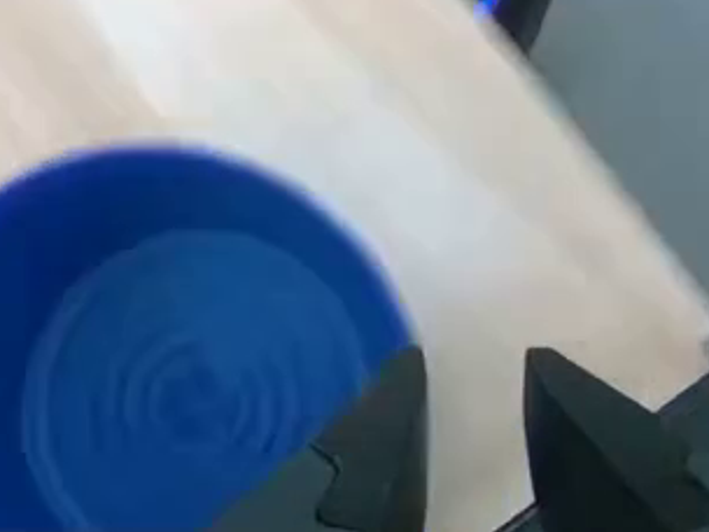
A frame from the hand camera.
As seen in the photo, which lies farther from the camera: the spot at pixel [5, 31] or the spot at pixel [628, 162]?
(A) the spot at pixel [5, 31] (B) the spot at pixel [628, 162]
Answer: B
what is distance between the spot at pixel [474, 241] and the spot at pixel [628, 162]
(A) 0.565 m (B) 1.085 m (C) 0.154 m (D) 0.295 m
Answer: B
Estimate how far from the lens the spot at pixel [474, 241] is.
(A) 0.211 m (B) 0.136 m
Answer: A
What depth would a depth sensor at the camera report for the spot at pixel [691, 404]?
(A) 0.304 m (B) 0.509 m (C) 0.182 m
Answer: C
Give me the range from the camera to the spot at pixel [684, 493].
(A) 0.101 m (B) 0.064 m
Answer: B
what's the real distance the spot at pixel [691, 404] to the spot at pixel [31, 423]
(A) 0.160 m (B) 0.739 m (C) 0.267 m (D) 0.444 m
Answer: A
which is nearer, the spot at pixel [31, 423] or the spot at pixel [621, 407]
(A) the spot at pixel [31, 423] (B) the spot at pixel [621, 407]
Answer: B
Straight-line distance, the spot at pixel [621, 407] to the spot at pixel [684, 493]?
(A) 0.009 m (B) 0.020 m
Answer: B
